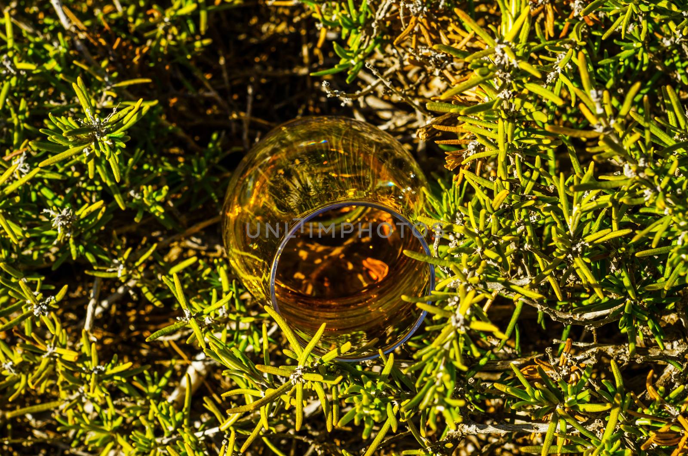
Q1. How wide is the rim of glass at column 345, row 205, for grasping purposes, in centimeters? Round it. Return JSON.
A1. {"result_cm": 6}

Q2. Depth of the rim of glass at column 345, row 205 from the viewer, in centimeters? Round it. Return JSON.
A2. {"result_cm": 33}

